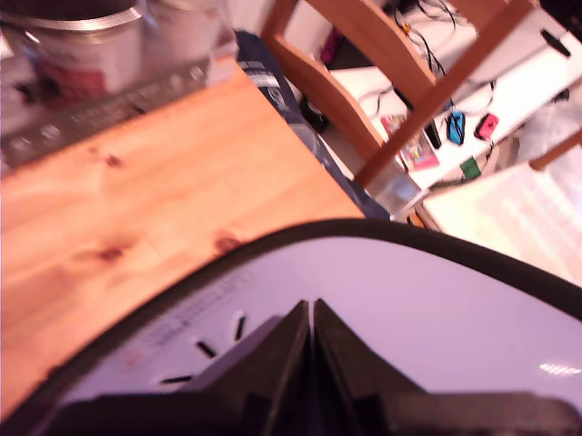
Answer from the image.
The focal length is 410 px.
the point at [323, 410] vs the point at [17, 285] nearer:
The point at [323, 410].
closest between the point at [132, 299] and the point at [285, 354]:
The point at [285, 354].
